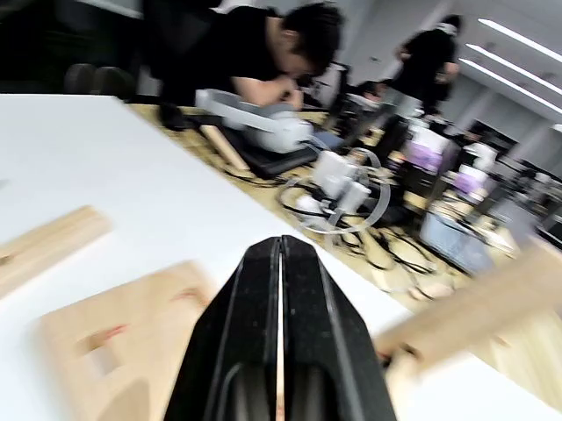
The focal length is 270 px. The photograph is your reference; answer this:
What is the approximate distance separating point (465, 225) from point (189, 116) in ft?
3.294

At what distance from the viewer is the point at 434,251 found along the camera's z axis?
2.229 ft

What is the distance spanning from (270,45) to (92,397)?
3.559 ft

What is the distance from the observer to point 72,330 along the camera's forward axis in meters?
0.205

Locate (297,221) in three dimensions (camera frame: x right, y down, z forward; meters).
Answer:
(0.033, -0.011, 0.521)

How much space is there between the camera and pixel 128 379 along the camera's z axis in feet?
0.639

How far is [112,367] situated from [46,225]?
16.4 centimetres

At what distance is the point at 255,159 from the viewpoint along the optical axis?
61.1 cm

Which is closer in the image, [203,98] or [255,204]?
[255,204]

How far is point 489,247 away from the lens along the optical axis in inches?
33.34

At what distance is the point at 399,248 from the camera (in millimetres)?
622

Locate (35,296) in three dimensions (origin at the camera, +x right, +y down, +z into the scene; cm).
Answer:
(-21.5, 6.1, 23.3)

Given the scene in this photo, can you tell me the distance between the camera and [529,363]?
482 millimetres

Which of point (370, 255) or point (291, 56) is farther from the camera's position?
point (291, 56)

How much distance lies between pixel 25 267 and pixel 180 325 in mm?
149

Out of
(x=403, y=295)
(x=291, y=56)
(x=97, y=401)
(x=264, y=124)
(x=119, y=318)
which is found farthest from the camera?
(x=291, y=56)

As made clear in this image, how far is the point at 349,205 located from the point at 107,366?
1.637ft

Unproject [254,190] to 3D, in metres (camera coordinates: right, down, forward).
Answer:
(-0.054, -0.075, 0.550)

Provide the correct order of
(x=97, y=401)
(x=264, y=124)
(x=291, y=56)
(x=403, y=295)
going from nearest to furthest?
(x=97, y=401)
(x=403, y=295)
(x=264, y=124)
(x=291, y=56)

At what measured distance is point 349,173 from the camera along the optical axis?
0.578 m

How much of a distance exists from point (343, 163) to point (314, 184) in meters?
0.084

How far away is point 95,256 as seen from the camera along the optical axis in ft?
0.936
